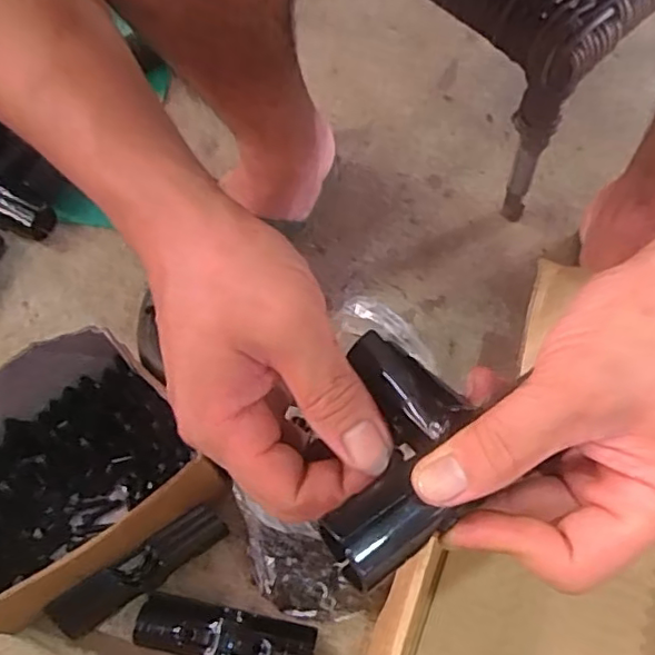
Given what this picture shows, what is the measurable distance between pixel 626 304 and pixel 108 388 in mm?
423

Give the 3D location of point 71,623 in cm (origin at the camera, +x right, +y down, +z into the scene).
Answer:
(-18.5, 21.6, 46.1)

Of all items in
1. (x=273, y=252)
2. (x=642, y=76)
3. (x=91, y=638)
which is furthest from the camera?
(x=642, y=76)

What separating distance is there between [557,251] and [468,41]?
0.275 meters

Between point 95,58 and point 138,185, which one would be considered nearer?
point 138,185

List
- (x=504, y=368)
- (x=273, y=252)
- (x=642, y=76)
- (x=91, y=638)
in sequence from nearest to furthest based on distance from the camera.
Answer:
1. (x=273, y=252)
2. (x=91, y=638)
3. (x=504, y=368)
4. (x=642, y=76)

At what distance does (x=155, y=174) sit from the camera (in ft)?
0.853

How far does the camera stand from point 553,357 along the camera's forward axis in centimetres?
21.9

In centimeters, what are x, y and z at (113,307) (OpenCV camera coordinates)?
(-18.9, -1.6, 59.3)

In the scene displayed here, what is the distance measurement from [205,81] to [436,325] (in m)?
0.274

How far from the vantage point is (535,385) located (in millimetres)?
215

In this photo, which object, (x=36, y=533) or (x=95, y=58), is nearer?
(x=95, y=58)

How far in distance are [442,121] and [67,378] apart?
0.437 m

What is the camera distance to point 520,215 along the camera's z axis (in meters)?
0.618

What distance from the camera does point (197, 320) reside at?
0.787 feet

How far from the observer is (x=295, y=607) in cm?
45.9

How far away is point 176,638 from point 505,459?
1.146ft

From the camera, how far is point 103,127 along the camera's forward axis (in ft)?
0.885

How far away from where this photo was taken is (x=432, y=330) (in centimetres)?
57.5

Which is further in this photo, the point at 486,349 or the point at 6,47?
the point at 486,349

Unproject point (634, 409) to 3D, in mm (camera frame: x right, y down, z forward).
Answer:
(102, 27, 207)

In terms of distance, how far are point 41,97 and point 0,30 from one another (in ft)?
0.096

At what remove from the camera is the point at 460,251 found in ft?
1.985
